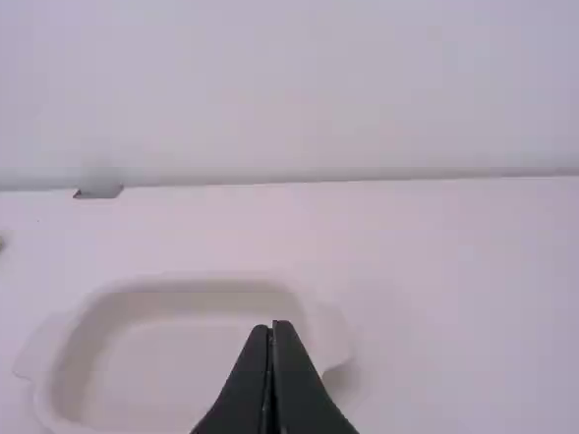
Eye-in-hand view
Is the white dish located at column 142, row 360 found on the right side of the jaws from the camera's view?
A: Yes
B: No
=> B
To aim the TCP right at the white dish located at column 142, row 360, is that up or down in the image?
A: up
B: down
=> B
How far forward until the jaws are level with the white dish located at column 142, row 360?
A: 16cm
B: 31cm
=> A
